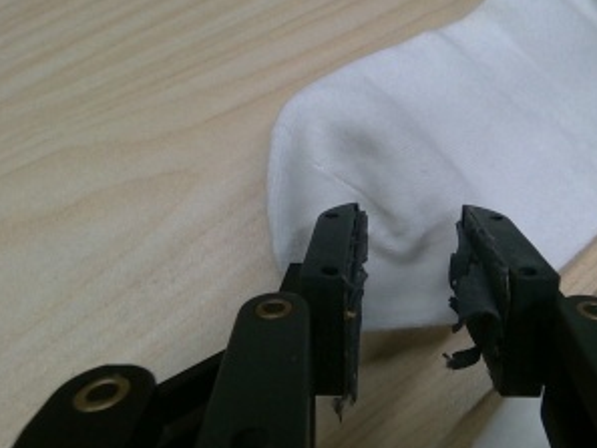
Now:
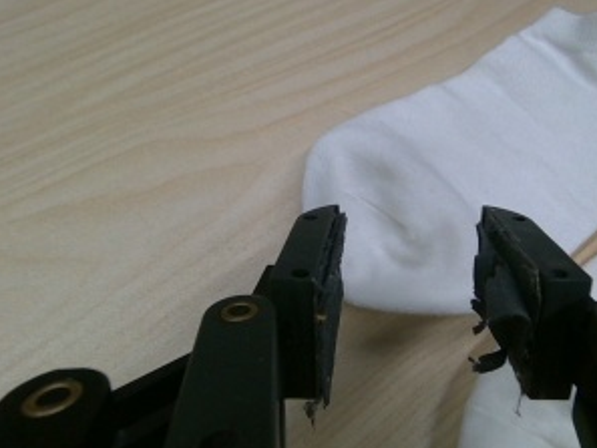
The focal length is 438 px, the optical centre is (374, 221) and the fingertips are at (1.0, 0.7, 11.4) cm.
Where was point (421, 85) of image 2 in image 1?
[415, 31]
